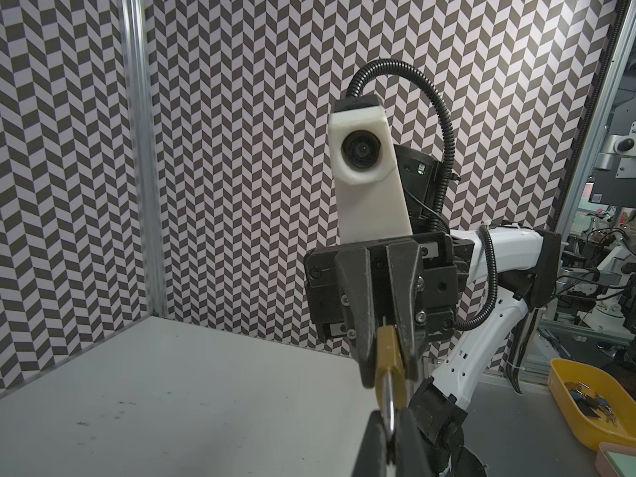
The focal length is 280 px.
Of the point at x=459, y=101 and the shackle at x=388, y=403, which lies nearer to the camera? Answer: shackle at x=388, y=403
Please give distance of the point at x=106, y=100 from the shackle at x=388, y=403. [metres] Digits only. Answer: 0.865
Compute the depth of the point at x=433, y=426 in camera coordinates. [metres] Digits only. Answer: 0.393
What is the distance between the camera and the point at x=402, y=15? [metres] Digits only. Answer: 0.604
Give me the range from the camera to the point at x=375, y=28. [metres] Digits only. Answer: 0.625
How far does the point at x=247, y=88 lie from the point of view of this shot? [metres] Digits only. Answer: 0.737
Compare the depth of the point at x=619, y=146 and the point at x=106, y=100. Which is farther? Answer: point at x=106, y=100
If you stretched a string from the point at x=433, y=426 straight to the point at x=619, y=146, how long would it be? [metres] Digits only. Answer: 0.641
